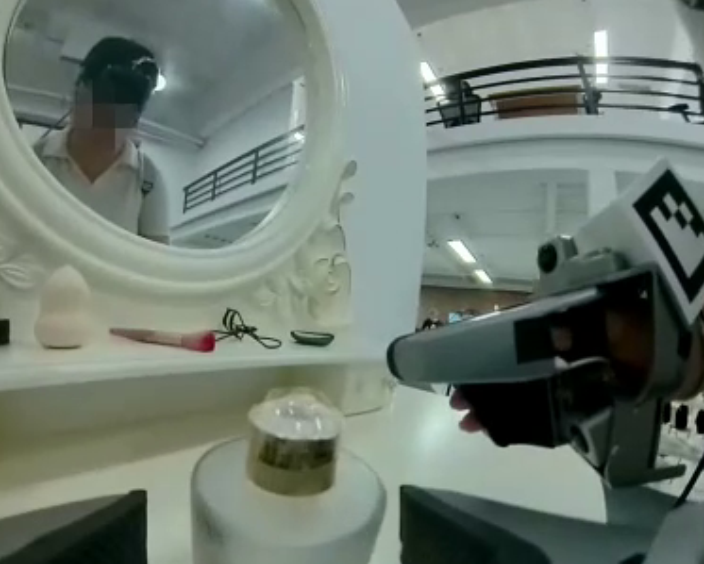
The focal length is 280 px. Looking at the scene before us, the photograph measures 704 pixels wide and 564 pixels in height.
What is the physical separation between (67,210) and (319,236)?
0.34 meters

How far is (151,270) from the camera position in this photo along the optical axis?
23.1 centimetres

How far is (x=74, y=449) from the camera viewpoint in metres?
0.12

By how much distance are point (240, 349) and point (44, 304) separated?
156mm

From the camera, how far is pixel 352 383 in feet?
1.15

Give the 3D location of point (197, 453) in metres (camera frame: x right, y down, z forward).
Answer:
(-0.126, 0.142, 0.184)

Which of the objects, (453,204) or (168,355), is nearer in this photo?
(168,355)

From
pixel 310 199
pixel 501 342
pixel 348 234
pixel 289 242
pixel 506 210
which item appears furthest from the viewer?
pixel 506 210

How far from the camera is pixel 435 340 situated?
13.8 centimetres

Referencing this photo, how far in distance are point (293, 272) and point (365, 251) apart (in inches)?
8.92

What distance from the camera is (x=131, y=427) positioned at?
0.18m

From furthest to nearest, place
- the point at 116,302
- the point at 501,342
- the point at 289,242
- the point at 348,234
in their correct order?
1. the point at 348,234
2. the point at 289,242
3. the point at 116,302
4. the point at 501,342

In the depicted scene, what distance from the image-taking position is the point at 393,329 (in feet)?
2.53

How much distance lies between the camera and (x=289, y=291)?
40.7 centimetres

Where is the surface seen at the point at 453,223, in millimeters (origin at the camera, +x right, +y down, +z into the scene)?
(1433, -839, 4165)

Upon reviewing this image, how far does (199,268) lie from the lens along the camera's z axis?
275mm

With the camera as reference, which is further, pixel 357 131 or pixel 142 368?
pixel 357 131

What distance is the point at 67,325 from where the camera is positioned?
0.13m

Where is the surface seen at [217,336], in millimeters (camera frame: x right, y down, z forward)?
(-134, 52, 262)

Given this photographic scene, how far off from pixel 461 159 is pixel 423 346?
304.7 cm

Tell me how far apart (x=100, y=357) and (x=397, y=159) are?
789 mm

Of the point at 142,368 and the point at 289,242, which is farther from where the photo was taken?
the point at 289,242

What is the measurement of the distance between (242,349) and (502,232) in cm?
460.1
